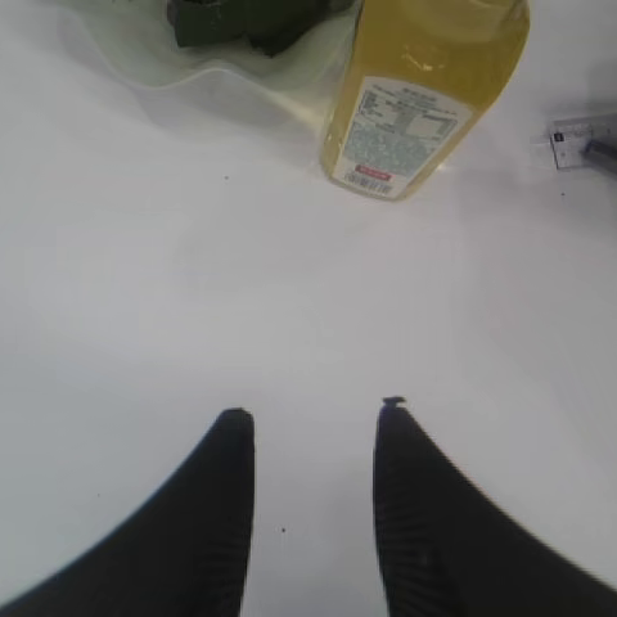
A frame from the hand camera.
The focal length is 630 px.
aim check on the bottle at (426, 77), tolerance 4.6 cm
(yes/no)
no
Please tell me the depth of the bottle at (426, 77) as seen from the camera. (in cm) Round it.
roughly 22 cm
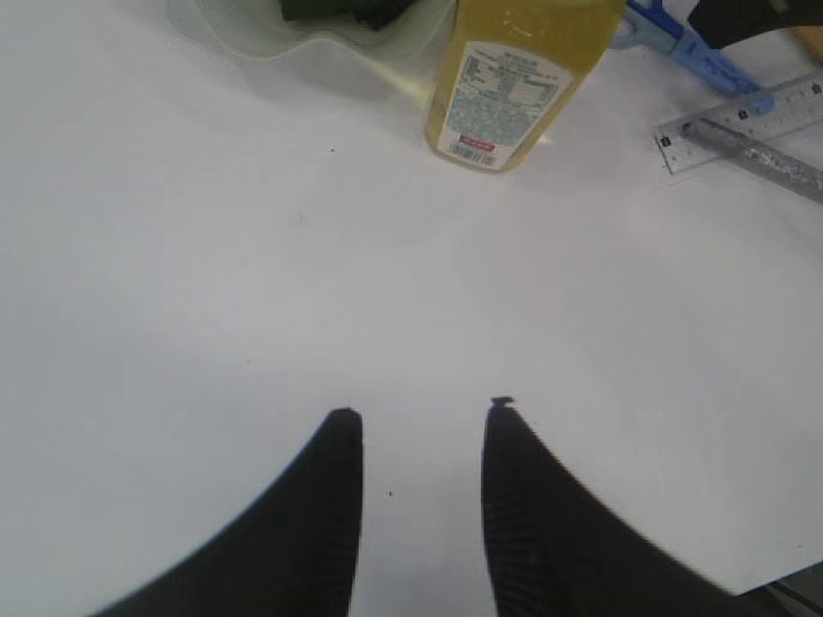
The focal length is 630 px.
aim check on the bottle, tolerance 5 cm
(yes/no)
no
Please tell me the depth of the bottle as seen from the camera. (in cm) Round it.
roughly 25 cm
